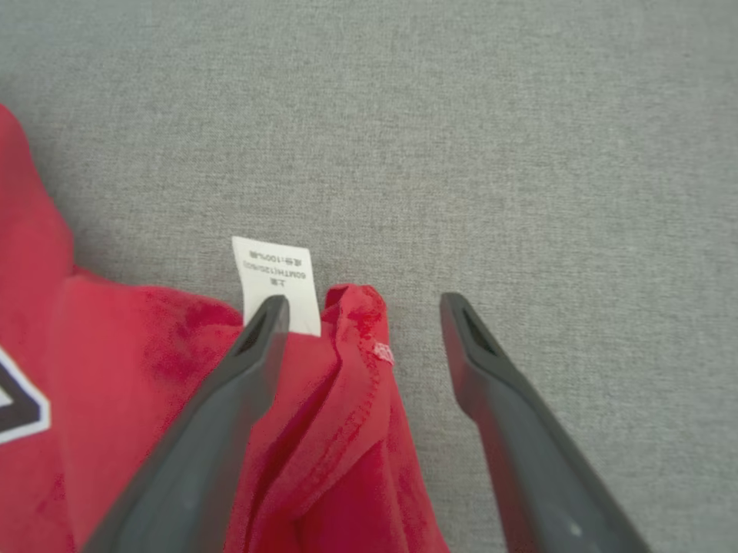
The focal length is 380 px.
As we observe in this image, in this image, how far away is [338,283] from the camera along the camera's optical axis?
0.154 metres

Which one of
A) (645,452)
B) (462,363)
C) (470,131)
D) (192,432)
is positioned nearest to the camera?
(192,432)

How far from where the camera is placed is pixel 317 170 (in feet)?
0.545

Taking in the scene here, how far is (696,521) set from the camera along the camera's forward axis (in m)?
0.140

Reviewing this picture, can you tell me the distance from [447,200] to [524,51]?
94 mm

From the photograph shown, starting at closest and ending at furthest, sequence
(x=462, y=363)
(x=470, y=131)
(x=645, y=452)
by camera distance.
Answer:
(x=462, y=363) < (x=645, y=452) < (x=470, y=131)

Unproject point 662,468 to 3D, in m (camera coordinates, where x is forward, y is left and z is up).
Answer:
(0.143, -0.110, -0.072)

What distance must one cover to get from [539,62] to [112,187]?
8.29 inches

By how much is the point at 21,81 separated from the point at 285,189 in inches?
6.12

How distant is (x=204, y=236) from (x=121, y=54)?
0.376 ft

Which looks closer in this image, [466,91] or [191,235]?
[191,235]

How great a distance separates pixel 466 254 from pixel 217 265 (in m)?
0.103

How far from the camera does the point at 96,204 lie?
0.521 feet

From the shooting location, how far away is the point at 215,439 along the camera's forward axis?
0.065 meters

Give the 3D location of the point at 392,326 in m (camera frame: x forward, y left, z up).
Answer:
(0.150, -0.009, -0.020)

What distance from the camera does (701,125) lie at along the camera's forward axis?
0.182 m

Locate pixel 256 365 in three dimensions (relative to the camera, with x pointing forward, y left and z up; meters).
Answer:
(0.080, 0.024, -0.019)

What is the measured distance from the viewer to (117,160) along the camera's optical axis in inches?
6.48

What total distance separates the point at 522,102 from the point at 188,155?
0.157 meters

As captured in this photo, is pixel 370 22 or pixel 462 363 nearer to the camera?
pixel 462 363

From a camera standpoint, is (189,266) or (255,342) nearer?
(255,342)

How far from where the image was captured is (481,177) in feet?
0.553

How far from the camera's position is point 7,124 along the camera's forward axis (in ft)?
0.468
